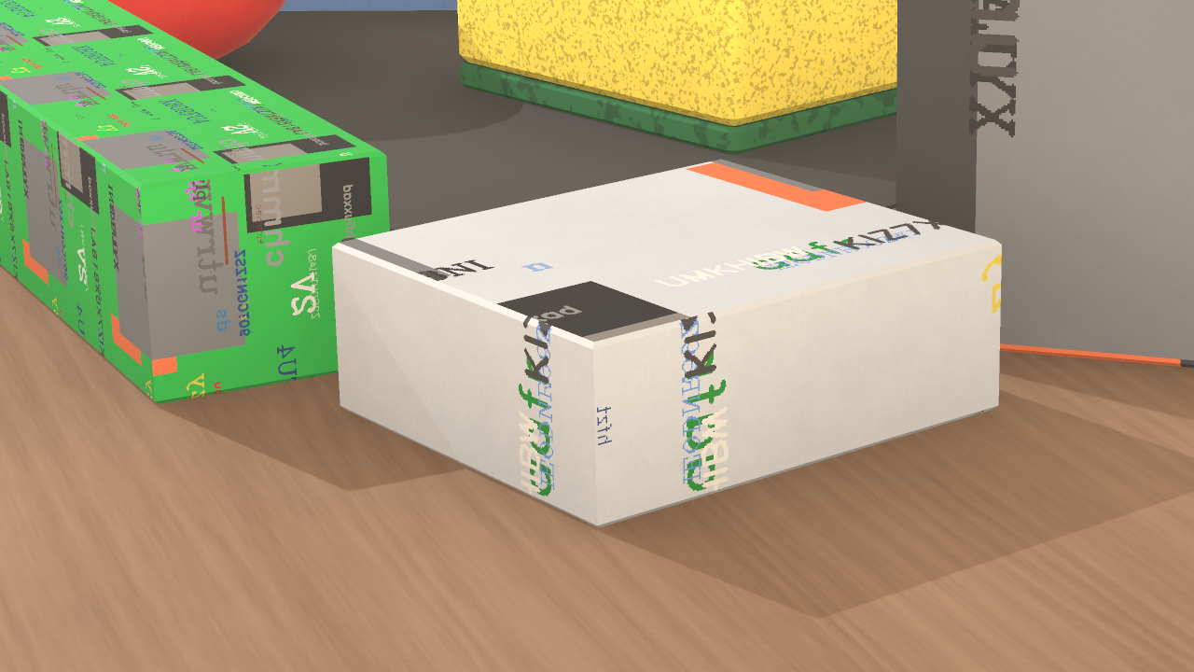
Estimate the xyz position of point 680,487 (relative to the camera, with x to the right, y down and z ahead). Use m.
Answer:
(0.013, 0.023, 0.442)

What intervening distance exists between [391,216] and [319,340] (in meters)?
0.100

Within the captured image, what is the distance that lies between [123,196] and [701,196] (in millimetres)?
97

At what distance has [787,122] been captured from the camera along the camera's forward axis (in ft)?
2.123

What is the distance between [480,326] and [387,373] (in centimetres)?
3.1

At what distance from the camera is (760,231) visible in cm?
48.0

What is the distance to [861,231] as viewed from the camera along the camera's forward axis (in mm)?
479

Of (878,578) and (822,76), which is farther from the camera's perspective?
(822,76)

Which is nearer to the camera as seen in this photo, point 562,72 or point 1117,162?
point 1117,162

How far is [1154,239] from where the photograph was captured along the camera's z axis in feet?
1.612

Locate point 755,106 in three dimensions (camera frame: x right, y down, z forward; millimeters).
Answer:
(34, -50, 639)

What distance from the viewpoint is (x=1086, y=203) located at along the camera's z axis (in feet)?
1.619

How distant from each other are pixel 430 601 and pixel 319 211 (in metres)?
0.106

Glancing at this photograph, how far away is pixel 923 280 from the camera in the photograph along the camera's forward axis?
46.3cm

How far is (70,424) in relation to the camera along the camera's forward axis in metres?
0.485

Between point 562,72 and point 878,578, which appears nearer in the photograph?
point 878,578

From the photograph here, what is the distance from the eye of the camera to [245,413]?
1.601 ft
